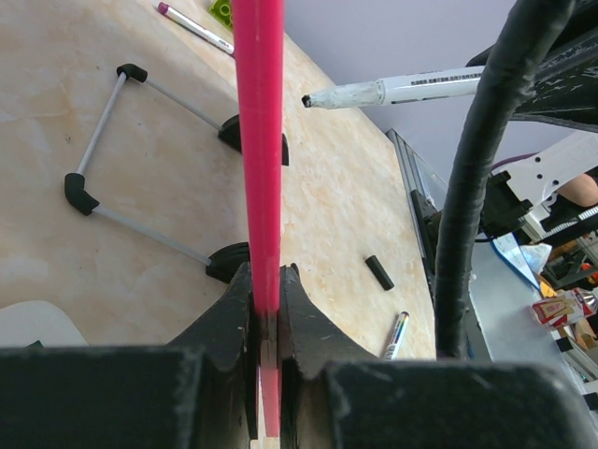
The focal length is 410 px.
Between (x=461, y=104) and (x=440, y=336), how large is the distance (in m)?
0.859

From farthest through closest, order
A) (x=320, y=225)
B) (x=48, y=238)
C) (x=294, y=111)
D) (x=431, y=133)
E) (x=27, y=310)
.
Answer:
1. (x=431, y=133)
2. (x=294, y=111)
3. (x=320, y=225)
4. (x=48, y=238)
5. (x=27, y=310)

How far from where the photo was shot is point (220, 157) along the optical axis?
13.97 inches

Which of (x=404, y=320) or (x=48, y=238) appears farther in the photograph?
(x=404, y=320)

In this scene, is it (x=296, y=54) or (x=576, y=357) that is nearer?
(x=296, y=54)

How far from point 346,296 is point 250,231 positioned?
12.35 inches

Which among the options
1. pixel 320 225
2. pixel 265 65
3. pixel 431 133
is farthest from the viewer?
pixel 431 133

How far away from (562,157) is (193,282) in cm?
51.0

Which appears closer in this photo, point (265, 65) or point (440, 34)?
point (265, 65)

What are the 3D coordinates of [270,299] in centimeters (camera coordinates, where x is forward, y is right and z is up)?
(10.3, -0.8, -1.9)

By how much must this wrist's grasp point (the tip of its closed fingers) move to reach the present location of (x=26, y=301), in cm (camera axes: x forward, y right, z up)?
(2.5, -11.2, -1.6)

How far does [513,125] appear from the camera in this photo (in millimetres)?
875

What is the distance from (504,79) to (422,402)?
74mm

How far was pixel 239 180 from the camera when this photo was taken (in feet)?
1.177

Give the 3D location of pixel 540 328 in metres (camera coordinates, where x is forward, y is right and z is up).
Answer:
(0.897, 0.513, -0.223)

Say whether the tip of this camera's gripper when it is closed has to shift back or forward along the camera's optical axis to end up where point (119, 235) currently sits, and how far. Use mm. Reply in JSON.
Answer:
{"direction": "forward", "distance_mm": 83}

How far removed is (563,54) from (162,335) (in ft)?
0.733

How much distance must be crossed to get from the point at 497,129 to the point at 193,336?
8.1cm

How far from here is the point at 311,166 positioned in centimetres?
49.2

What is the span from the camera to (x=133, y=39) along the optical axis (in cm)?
35.1

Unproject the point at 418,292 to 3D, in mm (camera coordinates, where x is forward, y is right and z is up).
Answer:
(525, 150, -86)

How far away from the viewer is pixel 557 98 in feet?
0.577

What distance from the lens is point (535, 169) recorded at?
0.560m

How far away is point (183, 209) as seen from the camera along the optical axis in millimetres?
285

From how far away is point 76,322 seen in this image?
18.6 cm

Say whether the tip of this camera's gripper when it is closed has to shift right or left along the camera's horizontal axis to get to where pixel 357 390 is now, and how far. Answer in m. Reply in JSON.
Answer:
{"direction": "right", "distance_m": 0.017}

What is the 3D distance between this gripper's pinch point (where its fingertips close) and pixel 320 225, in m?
0.283
